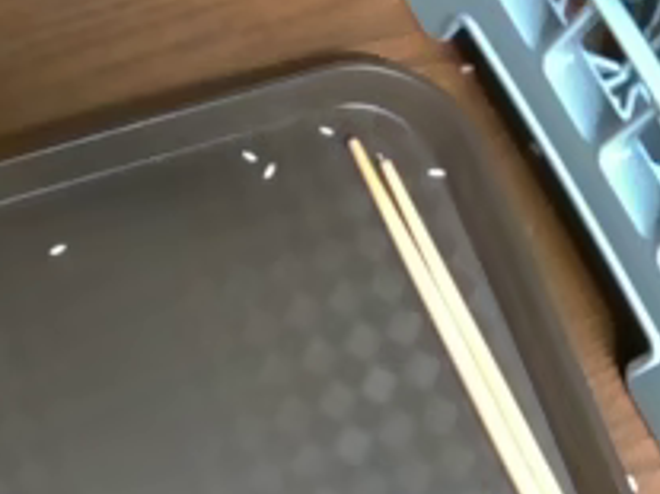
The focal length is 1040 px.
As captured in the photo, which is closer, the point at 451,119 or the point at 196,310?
the point at 196,310

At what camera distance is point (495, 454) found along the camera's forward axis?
0.40 metres

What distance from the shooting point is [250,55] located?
16.83 inches

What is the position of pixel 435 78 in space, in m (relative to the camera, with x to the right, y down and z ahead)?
(0.042, -0.070, 0.440)

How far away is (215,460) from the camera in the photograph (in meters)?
0.38

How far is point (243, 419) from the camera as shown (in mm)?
385

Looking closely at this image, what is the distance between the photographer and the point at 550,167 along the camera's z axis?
1.433 ft

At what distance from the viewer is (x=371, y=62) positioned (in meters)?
0.43

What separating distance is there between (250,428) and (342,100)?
13.8cm

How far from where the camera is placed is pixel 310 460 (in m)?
0.39

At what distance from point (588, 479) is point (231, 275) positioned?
15.3 cm

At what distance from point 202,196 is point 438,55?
11.9 cm

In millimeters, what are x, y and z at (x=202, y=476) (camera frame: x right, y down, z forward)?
(-47, 83, 376)

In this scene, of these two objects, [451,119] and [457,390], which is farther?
[451,119]

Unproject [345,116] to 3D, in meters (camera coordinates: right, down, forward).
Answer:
(0.005, -0.053, 0.425)

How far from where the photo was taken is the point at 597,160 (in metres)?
0.38

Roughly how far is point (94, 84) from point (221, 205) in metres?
0.07

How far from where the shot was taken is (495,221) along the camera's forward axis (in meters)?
0.42

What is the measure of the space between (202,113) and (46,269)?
0.09 metres

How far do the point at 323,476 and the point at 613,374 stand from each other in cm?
12.3
